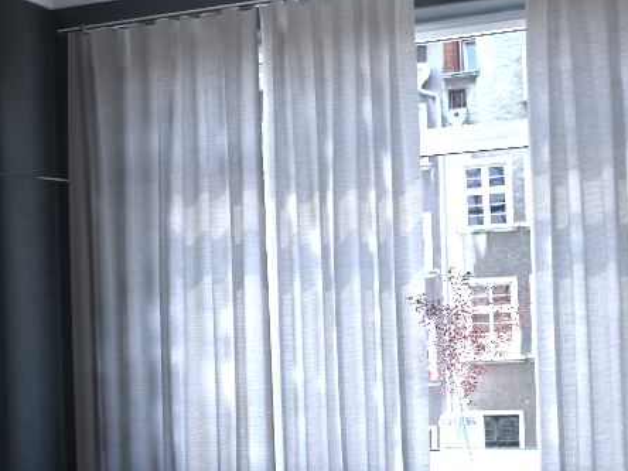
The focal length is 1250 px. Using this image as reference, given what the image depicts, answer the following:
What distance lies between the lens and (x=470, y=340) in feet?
16.0

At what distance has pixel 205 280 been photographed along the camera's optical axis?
17.4 ft

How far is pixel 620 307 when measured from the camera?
14.8 ft

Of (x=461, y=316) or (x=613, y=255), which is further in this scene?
(x=461, y=316)

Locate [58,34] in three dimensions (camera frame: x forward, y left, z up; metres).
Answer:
(5.61, 1.11, 0.87)

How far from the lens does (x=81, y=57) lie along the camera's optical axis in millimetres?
5556

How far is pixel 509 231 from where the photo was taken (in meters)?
5.14

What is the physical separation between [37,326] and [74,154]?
2.53ft

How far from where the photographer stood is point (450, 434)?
4.93 m

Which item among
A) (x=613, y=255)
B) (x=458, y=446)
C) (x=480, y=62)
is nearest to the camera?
(x=613, y=255)

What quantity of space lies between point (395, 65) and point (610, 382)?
4.85 feet

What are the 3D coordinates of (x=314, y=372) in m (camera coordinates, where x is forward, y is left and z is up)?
(4.99, 0.00, -0.55)

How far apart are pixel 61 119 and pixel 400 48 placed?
172 centimetres

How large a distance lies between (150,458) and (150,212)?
105 centimetres

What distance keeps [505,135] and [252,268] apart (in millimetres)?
1177

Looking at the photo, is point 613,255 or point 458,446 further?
point 458,446

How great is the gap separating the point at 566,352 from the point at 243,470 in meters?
1.42

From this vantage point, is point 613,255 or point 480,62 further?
point 480,62

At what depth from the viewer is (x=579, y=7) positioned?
4669 millimetres

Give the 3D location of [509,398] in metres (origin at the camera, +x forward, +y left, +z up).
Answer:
(5.09, -0.80, -0.67)

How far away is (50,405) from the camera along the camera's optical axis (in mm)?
5613

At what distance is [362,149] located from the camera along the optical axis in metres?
4.96

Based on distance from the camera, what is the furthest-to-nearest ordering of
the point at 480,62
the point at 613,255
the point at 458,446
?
the point at 480,62 > the point at 458,446 > the point at 613,255
